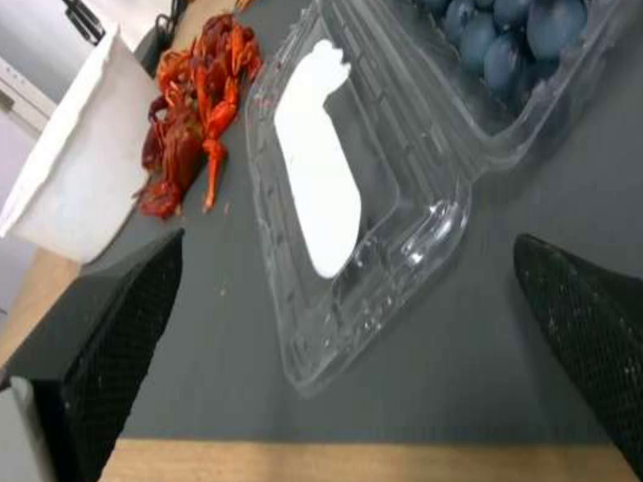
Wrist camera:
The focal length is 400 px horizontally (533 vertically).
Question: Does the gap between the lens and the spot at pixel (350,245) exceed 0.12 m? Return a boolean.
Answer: True

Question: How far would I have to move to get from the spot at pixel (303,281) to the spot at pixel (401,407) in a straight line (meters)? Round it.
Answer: 0.08 m.

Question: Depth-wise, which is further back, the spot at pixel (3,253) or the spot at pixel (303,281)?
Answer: The spot at pixel (3,253).

